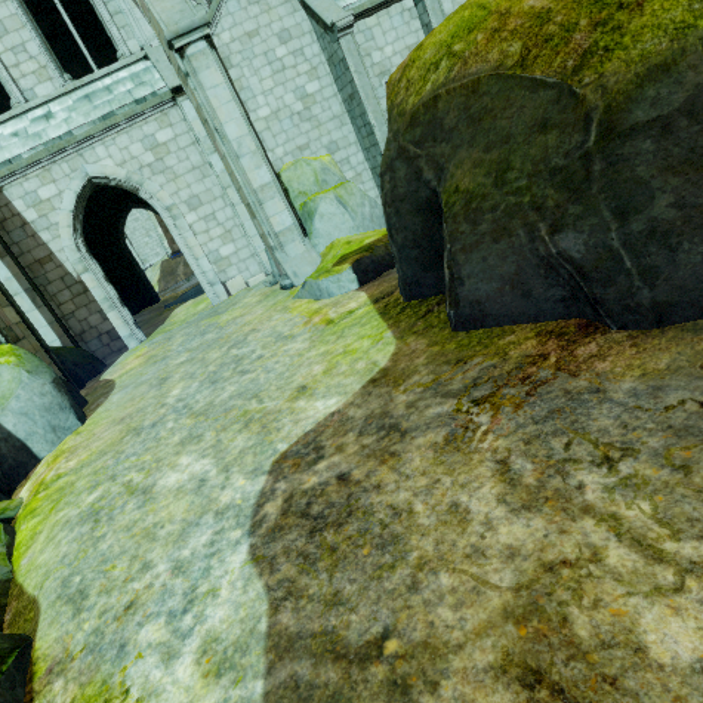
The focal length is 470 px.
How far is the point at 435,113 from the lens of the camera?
554 centimetres

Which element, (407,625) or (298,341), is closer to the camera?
(407,625)

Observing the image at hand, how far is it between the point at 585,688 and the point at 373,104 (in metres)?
16.2

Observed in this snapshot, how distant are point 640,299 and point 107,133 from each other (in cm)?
1420

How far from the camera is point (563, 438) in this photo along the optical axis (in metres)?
3.17

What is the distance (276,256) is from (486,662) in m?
10.3

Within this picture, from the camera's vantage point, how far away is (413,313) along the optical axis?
6430mm

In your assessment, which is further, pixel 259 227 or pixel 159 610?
pixel 259 227

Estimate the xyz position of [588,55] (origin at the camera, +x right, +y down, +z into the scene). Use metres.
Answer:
(1.99, -2.50, 4.19)

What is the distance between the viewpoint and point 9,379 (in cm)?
807

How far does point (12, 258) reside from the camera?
12.6 meters

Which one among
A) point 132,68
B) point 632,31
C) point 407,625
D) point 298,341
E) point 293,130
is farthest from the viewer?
point 293,130

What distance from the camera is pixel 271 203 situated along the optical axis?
36.0 ft

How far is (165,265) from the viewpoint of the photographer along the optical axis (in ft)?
114

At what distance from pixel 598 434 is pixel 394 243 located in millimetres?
4288

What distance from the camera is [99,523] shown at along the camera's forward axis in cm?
488

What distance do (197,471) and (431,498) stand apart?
2856mm

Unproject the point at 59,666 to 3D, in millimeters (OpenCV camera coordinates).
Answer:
(-2156, 2330, 3327)

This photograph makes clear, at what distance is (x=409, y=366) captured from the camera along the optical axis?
5069 mm

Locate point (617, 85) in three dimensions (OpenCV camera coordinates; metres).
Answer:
(2.03, -2.04, 3.81)

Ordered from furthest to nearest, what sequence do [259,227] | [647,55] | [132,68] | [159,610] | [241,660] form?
[132,68] > [259,227] > [647,55] > [159,610] > [241,660]

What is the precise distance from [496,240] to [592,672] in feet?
12.0

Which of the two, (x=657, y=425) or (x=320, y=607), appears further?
(x=657, y=425)
